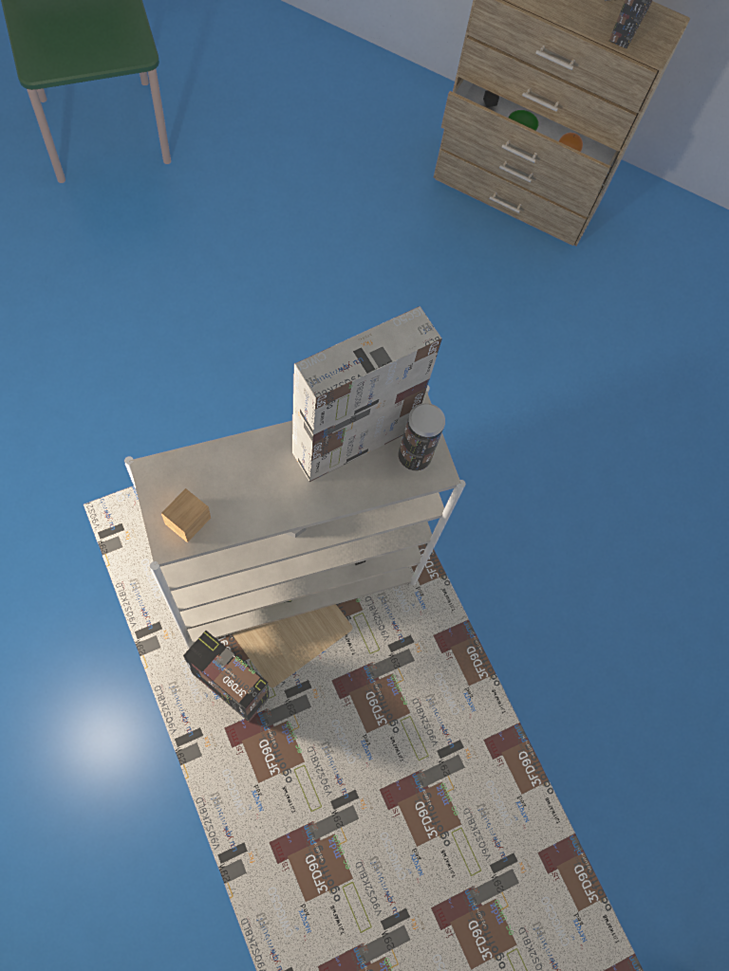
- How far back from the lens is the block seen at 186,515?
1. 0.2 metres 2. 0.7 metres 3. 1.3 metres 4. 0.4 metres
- 3. 1.3 metres
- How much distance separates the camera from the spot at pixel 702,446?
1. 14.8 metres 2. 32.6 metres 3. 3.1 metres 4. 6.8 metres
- 3. 3.1 metres
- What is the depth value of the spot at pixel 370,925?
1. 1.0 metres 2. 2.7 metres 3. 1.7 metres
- 3. 1.7 metres
